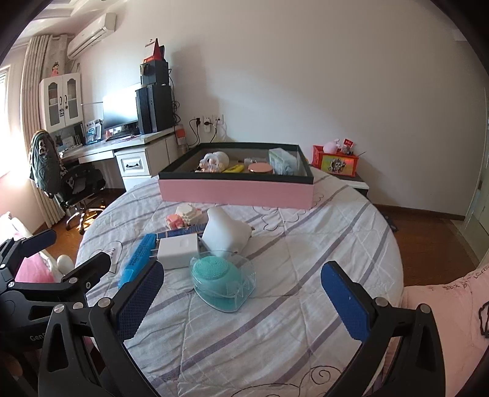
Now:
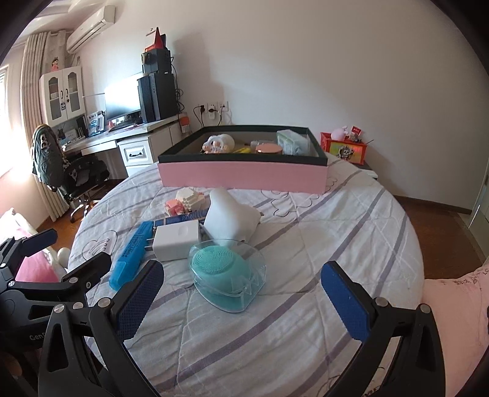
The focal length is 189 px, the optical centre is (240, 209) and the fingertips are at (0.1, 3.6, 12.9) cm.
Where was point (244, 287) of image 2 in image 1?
[237, 290]
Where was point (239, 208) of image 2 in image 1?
[233, 224]
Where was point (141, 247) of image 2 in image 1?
[146, 257]
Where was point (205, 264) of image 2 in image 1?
[204, 271]
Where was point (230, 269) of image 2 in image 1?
[225, 276]
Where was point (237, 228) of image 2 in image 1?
[231, 241]
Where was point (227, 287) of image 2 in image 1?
[223, 291]
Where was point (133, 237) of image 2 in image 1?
[138, 248]
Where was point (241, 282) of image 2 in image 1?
[234, 286]
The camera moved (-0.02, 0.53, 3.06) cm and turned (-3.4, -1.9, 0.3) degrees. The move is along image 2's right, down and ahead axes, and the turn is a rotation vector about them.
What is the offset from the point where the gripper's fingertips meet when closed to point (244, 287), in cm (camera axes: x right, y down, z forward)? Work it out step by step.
Same point in image 1: (237, 290)
Lens distortion: too large to triangulate
Depth ≈ 13.8 cm
Right of the camera ≈ 0.3 cm
Down from the camera ≈ 6.1 cm
Offset = (right, down, depth) − fingertips = (0.3, 6.1, 13.8) − (0.1, 3.6, 12.9) = (0.2, 2.5, 0.9) cm
Is that point where the fingertips would close? no
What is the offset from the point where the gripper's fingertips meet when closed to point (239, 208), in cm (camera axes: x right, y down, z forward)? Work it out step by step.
Same point in image 1: (233, 224)
Lens distortion: small
Corrected for the turn = (233, 224) rotated by (3.4, 1.9, -0.3) degrees = (239, 213)
Disparity in y = 213 − 208 = 5 px, too small to triangulate
Depth ≈ 18.4 cm
Right of the camera = (x − centre x) × depth / focal length = (239 − 240) × 18.4 / 189 = -0.1 cm
Down from the camera = (y − centre y) × depth / focal length = (208 − 209) × 18.4 / 189 = -0.1 cm
Offset = (right, down, depth) − fingertips = (-0.1, -0.1, 18.4) − (0.1, 3.6, 12.9) = (-0.2, -3.7, 5.5) cm
Is that point where the fingertips would close? no
